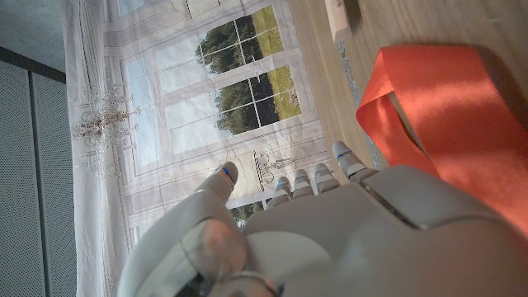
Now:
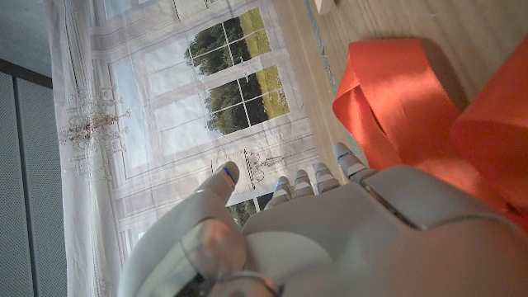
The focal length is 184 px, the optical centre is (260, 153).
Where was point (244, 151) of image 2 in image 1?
[254, 152]
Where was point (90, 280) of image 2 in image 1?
[99, 275]
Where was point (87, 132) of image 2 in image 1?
[99, 128]
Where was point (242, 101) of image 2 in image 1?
[252, 101]
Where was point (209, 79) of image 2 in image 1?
[219, 78]
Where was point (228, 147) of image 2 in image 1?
[237, 147]
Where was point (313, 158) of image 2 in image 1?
[325, 162]
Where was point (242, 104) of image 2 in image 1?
[252, 104]
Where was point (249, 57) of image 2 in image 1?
[261, 56]
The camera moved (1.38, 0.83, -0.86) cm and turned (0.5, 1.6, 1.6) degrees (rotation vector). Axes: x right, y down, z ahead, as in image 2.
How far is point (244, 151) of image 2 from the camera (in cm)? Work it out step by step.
In image 1: (254, 152)
Lens distortion: small
With the camera's turn undone = (254, 152) rotated by (-0.5, -1.6, -1.6) degrees = (249, 154)
Shift in x = 249 − 244 = 5 px, too small to triangulate
Depth ≈ 54.6 cm
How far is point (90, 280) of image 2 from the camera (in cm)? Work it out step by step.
In image 1: (99, 275)
Lens distortion: small, but non-square pixels can throw off triangulation
Depth ≈ 55.7 cm
